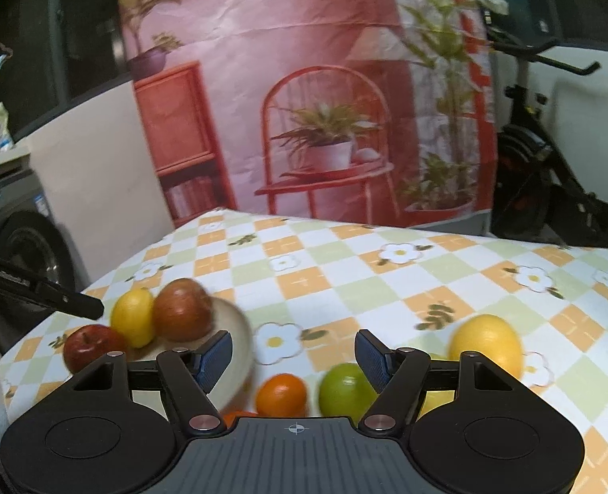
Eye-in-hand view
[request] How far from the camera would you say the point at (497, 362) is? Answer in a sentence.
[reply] The estimated depth of the point at (497, 362) from the camera is 5.9 inches.
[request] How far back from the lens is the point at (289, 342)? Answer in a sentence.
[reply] The camera's distance to the point at (289, 342) comes out to 10.5 inches.
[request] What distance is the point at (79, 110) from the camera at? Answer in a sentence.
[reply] Seen from the camera, the point at (79, 110) lies at a depth of 34.4 inches.
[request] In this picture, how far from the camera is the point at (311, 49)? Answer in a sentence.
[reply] The estimated depth of the point at (311, 49) from the camera is 29.0 inches.
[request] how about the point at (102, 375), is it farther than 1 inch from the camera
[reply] Yes
